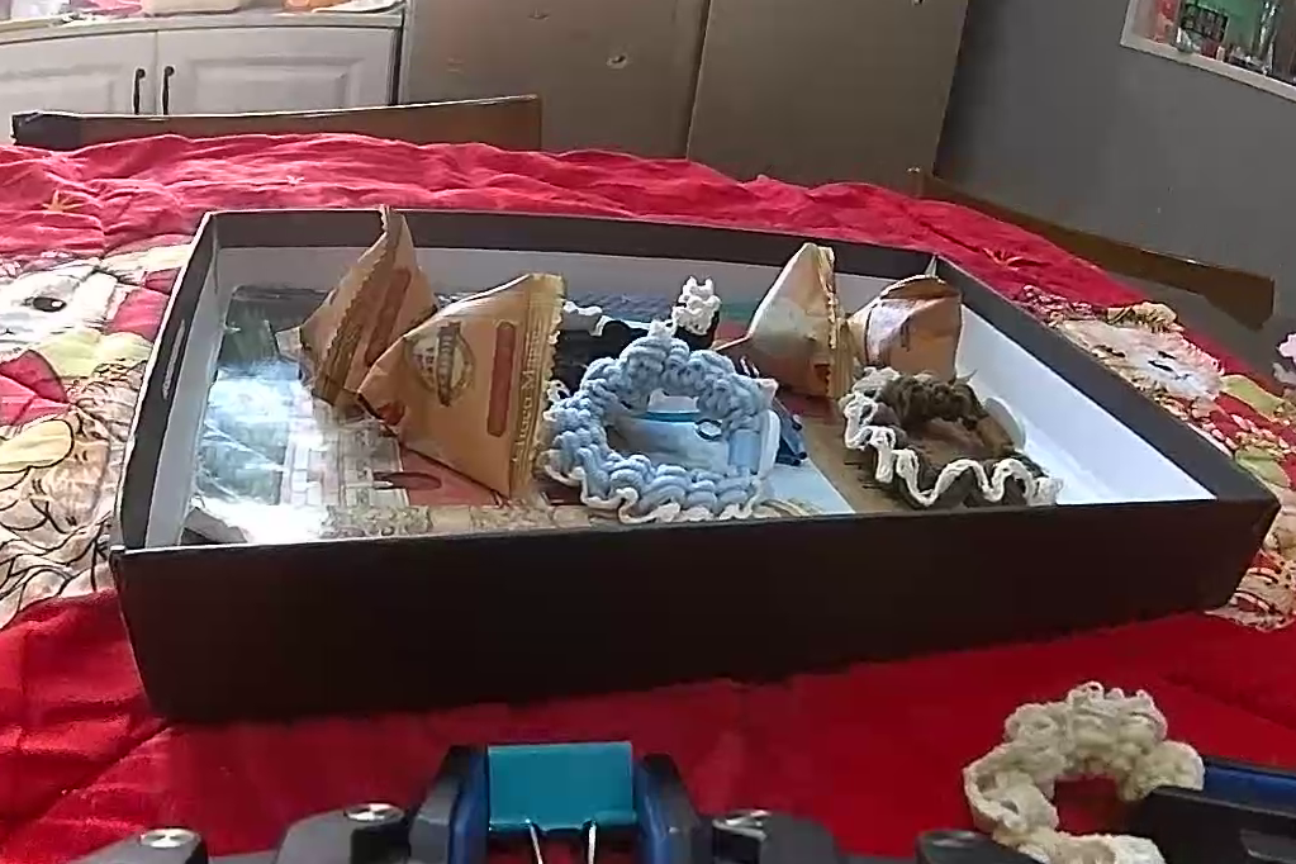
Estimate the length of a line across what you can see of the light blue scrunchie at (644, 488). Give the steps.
True size ≈ 5.5 cm
Edge pixels: (568, 396), (755, 470)
Apparent size = sqrt((755 - 568)^2 + (470 - 396)^2) = 201 px
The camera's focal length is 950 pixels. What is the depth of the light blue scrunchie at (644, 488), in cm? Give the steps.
Depth = focal length * true size / apparent size = 950 * 5.5 / 201 = 26.0 cm
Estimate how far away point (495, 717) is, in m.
0.186
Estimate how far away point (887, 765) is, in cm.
18.7
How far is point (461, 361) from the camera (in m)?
0.237
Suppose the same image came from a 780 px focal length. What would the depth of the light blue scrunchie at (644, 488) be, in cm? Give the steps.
Depth = focal length * true size / apparent size = 780 * 5.5 / 201 = 21.3 cm
